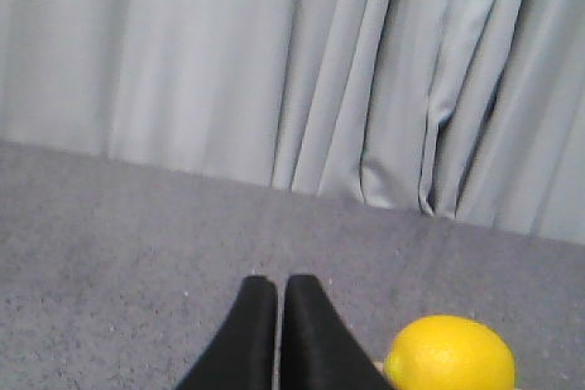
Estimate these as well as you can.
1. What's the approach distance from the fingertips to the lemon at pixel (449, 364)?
About 207 millimetres
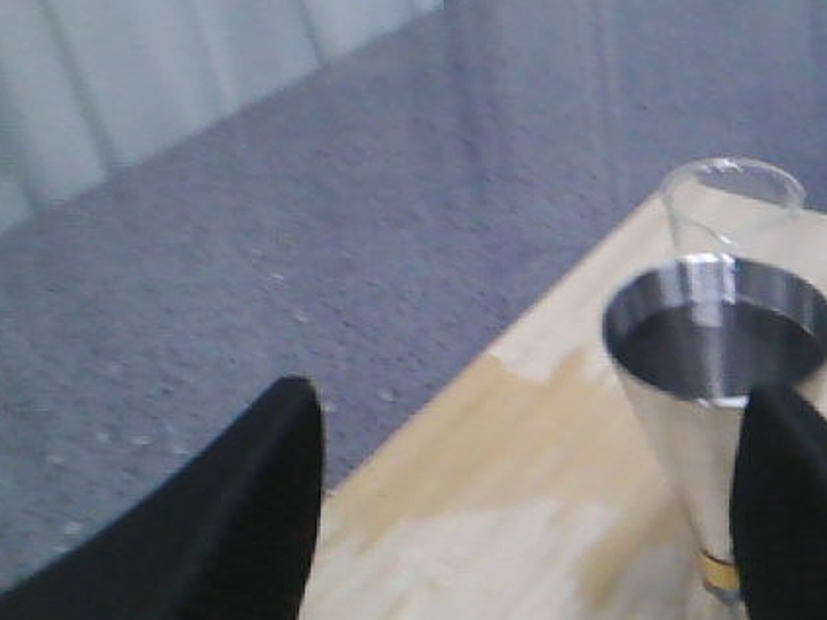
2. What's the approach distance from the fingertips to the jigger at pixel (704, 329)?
About 87 millimetres
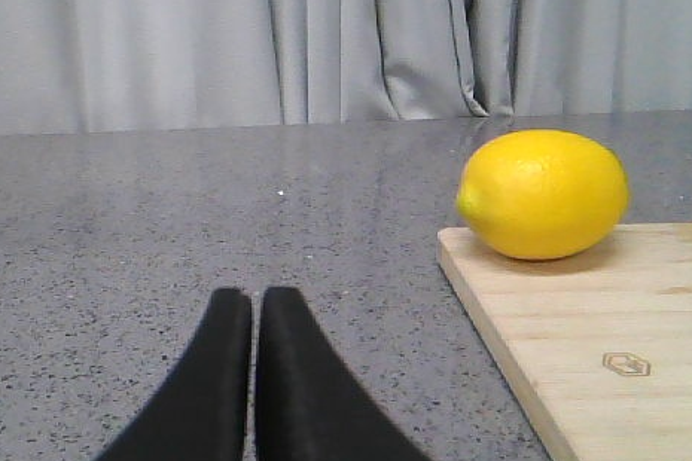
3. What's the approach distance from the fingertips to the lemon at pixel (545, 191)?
About 210 millimetres
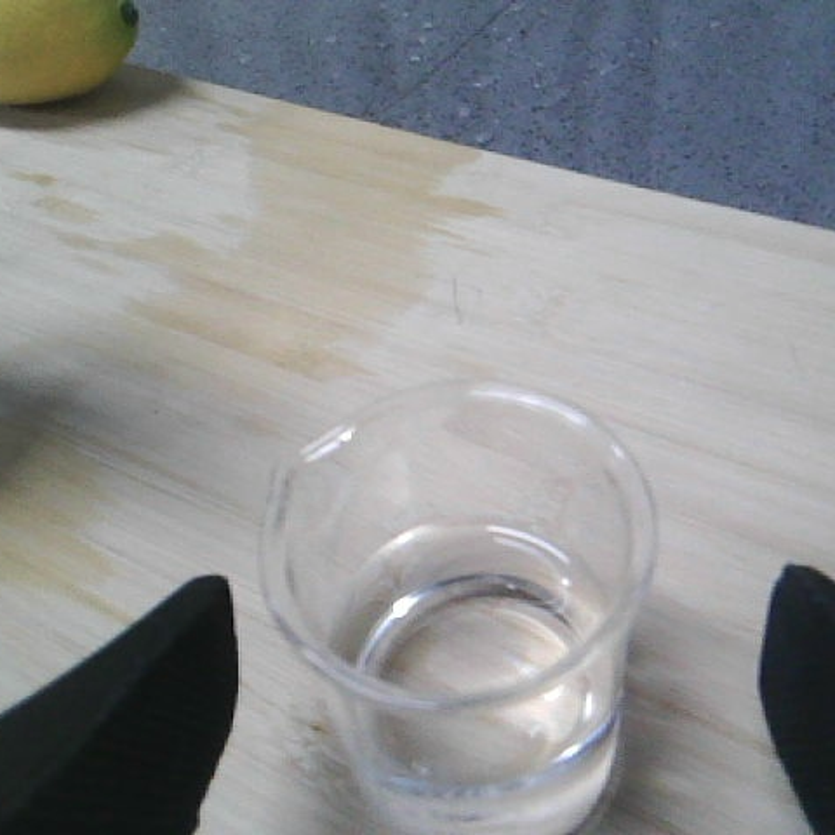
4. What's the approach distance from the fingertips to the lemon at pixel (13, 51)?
About 208 millimetres
